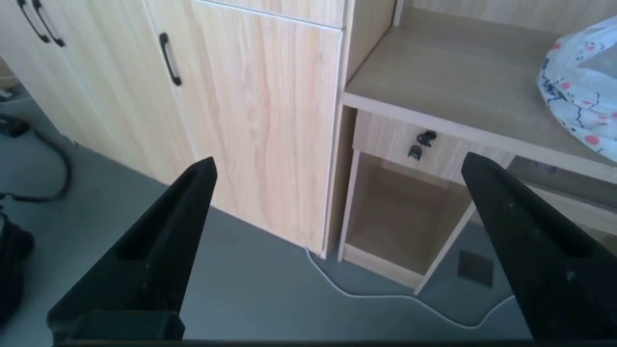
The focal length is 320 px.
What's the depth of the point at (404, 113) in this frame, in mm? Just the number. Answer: 575
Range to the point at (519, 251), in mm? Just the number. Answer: 95
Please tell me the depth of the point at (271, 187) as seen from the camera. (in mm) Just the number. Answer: 916
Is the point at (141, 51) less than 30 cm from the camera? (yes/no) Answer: no
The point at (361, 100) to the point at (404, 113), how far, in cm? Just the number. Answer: 8.3
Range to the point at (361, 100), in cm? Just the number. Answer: 59.6
